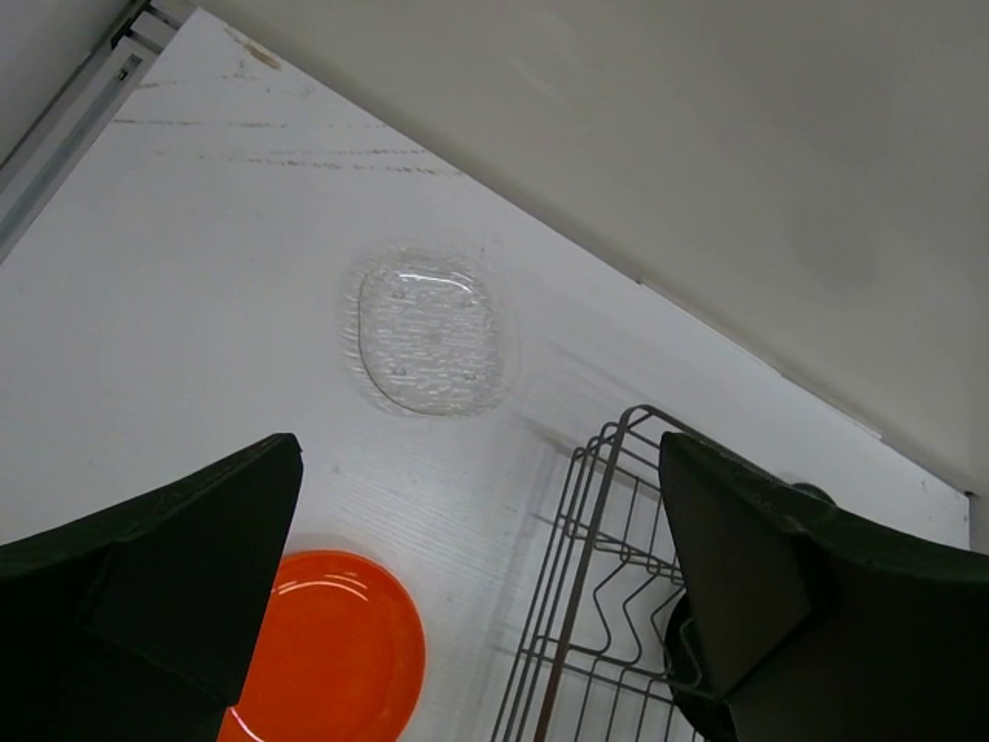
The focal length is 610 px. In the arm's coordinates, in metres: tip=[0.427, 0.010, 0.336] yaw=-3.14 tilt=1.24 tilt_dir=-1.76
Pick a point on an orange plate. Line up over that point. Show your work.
Orange plate: pixel (337, 665)
Spot straight below the gripper: (271, 524)
Gap right in the picture ~ 0.052 m
Gap up in the picture ~ -0.093 m
Picture right, in the arm's axes = (cos(yaw), sin(yaw)) = (cos(-3.14), sin(-3.14)) = (-1.000, -0.002)
Picture up, in the arm's axes = (-sin(yaw), cos(yaw)) = (0.002, -1.000)
Move = gap right * picture right + gap up * picture up = 0.052 * (-1.000, -0.002) + (-0.093) * (0.002, -1.000) = (-0.052, 0.093) m
Goal = tip + move = (0.427, 0.010) + (-0.052, 0.093) = (0.375, 0.103) m
Length of the move = sqrt((-0.052)**2 + 0.093**2) = 0.107 m
Lined up already (within 0.02 m)? 0.107 >= 0.02, so no
